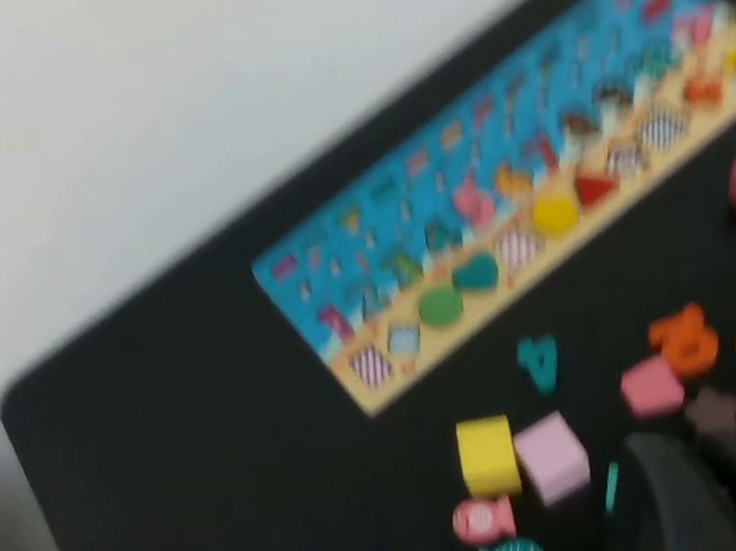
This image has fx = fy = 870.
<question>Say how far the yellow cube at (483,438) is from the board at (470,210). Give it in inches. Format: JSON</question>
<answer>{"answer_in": 9.0}</answer>
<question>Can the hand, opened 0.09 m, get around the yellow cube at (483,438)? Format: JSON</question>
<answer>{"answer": true}</answer>
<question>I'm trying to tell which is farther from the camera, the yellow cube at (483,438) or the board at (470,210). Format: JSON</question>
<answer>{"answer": "board"}</answer>
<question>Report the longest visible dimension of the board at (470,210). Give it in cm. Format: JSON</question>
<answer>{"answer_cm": 48.8}</answer>
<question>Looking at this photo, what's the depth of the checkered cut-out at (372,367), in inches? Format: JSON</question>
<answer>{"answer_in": 27.8}</answer>
